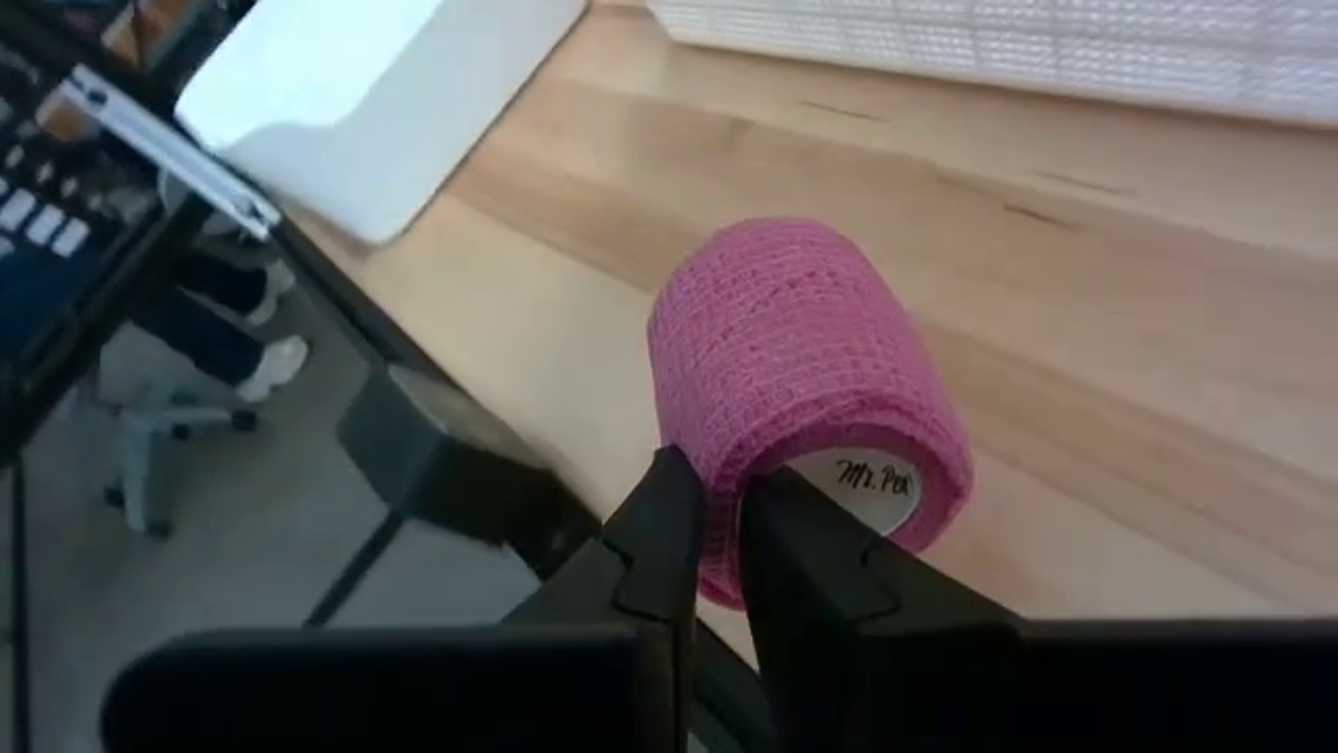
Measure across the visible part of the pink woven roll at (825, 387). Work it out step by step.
True size: about 4.1 cm
Edge pixels: (664, 439), (925, 355)
Size in the image = sqrt((925 - 664)^2 + (439 - 355)^2) = 274 px
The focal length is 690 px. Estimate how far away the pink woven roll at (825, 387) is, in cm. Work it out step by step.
Distance from the camera = focal length * true size / size in the image = 690 * 4.1 / 274 = 10.3 cm
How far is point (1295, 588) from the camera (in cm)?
12.3
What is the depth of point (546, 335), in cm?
25.5
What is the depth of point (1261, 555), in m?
0.127
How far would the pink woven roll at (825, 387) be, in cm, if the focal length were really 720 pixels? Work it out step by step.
Distance from the camera = focal length * true size / size in the image = 720 * 4.1 / 274 = 10.8 cm
